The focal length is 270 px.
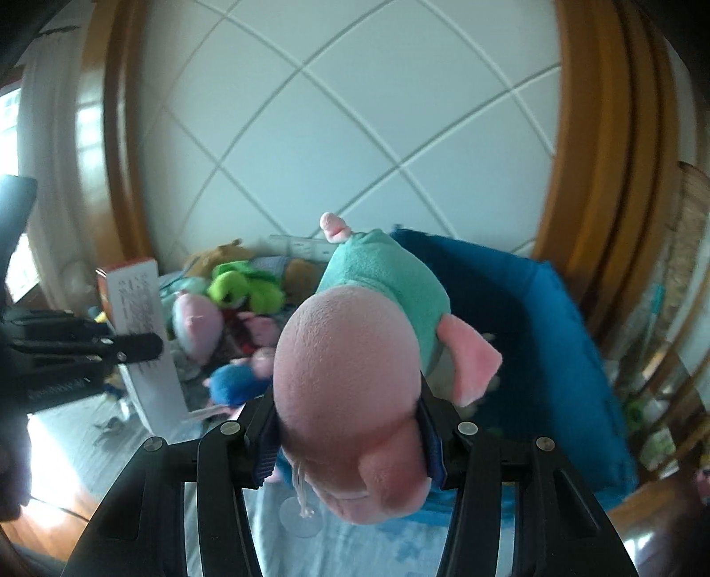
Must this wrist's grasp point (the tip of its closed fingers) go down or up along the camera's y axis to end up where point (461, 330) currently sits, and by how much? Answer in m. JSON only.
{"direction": "up", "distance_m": 0.022}

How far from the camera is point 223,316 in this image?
25.18 inches

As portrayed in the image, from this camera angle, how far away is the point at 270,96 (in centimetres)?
62.6

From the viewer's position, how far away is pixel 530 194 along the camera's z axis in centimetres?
62.8

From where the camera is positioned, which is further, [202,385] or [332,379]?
[202,385]

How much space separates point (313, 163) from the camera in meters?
0.732

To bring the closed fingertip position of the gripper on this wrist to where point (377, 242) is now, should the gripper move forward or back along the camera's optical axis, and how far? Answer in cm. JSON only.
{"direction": "forward", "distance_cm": 3.0}

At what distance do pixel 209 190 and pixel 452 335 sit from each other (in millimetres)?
989

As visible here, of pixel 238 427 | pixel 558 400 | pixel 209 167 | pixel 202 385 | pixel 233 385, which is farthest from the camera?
pixel 209 167

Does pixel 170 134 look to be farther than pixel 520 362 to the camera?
Yes

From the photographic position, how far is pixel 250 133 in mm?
704

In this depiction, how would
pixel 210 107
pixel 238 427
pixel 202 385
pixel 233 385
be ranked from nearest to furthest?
pixel 238 427 < pixel 233 385 < pixel 202 385 < pixel 210 107

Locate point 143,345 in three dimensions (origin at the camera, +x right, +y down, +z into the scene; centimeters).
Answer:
(-12.9, 2.7, 13.6)

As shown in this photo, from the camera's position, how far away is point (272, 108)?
25.54 inches

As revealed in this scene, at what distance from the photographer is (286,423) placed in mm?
87

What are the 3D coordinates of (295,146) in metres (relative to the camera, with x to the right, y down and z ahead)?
(-0.159, -0.465, 0.711)

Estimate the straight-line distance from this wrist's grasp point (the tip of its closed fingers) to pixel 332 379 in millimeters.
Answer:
43

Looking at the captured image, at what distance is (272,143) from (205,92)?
35.0cm

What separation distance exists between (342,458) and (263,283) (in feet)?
2.281

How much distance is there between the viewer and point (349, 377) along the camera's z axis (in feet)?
0.292

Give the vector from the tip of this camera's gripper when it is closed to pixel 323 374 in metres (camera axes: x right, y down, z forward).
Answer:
(-0.010, -0.013, -0.041)

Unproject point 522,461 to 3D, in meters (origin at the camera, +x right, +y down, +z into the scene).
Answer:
(0.053, 0.048, 0.061)

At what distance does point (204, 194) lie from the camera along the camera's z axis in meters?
0.850

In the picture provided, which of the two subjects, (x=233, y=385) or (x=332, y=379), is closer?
(x=332, y=379)

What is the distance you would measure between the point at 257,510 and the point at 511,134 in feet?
3.428

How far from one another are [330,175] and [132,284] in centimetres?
72.0

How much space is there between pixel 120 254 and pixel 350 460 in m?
1.353
